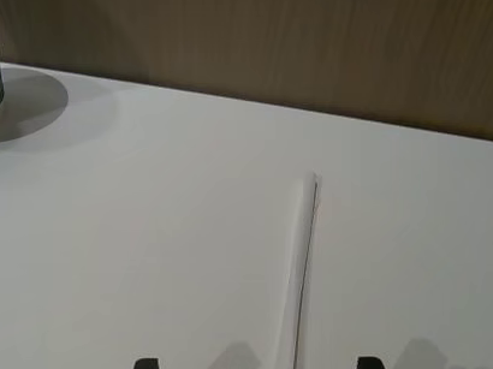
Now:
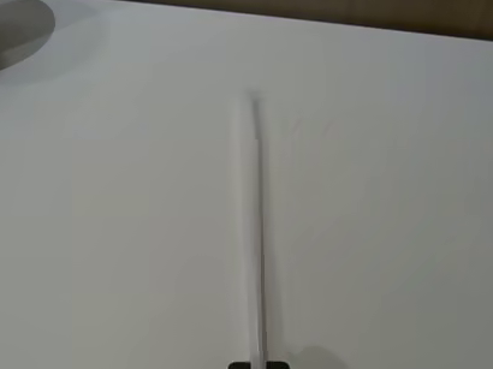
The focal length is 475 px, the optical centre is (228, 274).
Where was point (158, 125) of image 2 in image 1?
[165, 197]
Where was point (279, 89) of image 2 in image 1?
[277, 170]
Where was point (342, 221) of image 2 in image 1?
[337, 294]
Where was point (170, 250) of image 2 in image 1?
[178, 316]
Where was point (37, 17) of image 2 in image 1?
[51, 93]
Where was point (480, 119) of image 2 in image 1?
[455, 206]
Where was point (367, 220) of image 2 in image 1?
[360, 293]
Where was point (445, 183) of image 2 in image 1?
[428, 261]
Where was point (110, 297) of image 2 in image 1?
[120, 359]
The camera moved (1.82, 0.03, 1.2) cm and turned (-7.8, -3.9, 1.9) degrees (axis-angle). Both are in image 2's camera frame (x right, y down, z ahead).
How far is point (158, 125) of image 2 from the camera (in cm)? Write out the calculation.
In image 1: (165, 197)
Lens distortion: small
Corrected for the turn = (165, 197) rotated by (7.8, 3.9, -1.9) degrees = (193, 131)
Parallax in x = 193 - 158 = 35 px
Pixels from centre = 193 - 228 = -35 px
Depth = (focal length * move right - pixels from centre * move ahead) / parallax = (475 * 1.82 - (-35) * 1.2) / 35 = (864.5 - (-42)) / 35 = 906.5 / 35 = 25.9 cm
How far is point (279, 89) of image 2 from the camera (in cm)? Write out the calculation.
In image 1: (277, 170)
Lens distortion: small
Corrected for the turn = (277, 170) rotated by (7.8, 3.9, -1.9) degrees = (308, 96)
Parallax in x = 308 - 279 = 29 px
Pixels from centre = 308 - 228 = 80 px
Depth = (focal length * move right - pixels from centre * move ahead) / parallax = (475 * 1.82 - 80 * 1.2) / 29 = (864.5 - 96) / 29 = 768.5 / 29 = 26.5 cm
